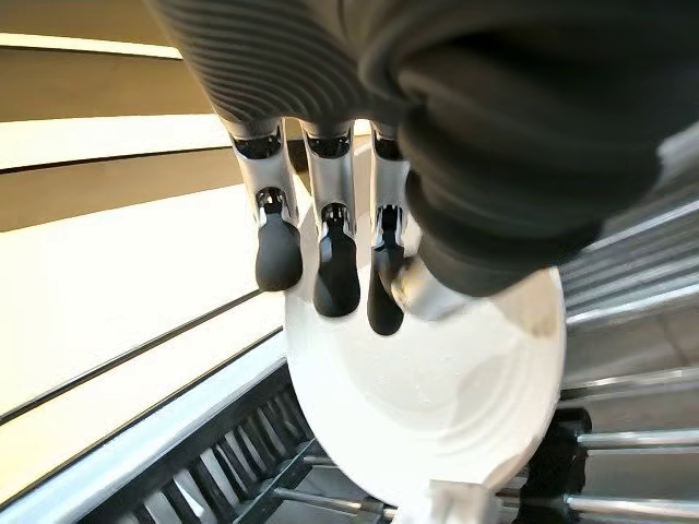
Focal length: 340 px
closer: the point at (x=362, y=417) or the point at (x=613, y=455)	The point at (x=613, y=455).
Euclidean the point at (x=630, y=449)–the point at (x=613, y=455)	0.9 cm.
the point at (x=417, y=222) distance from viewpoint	7.0 cm.
